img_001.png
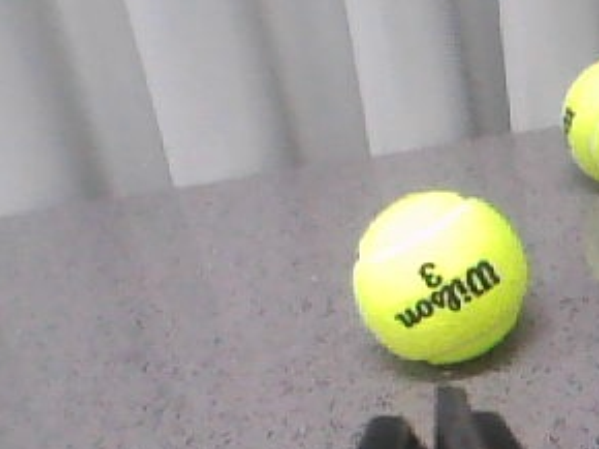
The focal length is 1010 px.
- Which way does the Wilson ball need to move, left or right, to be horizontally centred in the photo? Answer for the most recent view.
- left
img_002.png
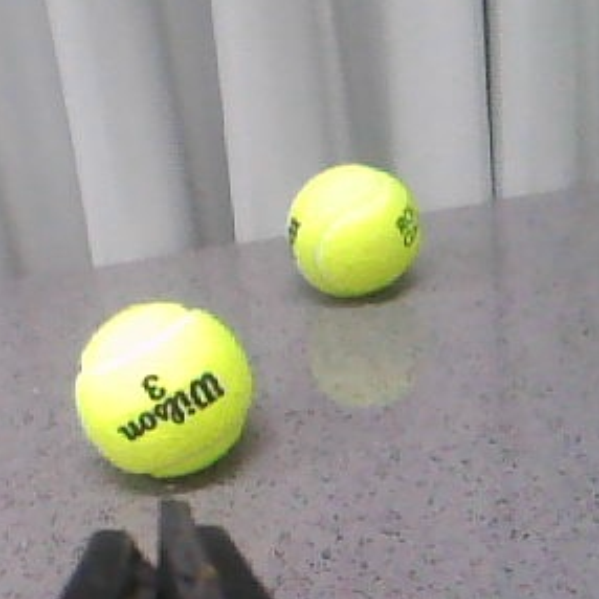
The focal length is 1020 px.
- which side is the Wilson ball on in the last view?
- left
